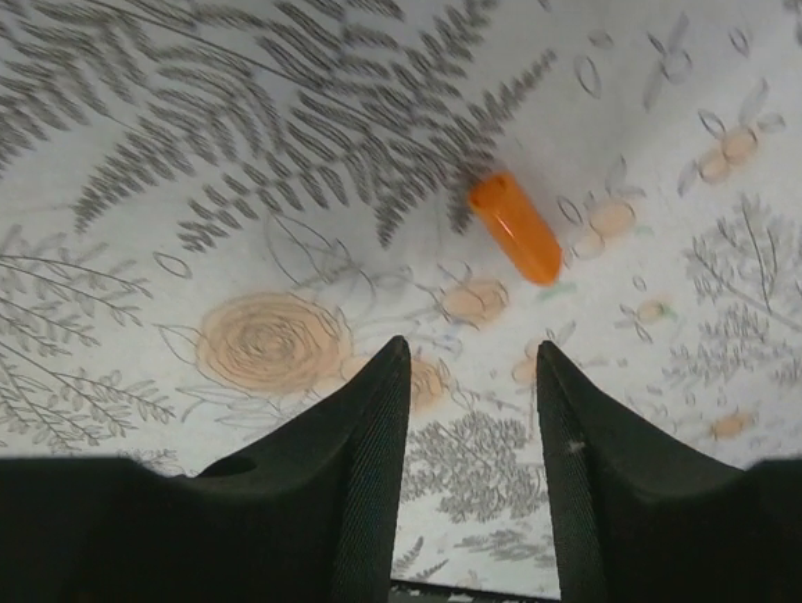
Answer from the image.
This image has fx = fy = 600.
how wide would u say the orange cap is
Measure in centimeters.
Around 1.2 centimeters across.
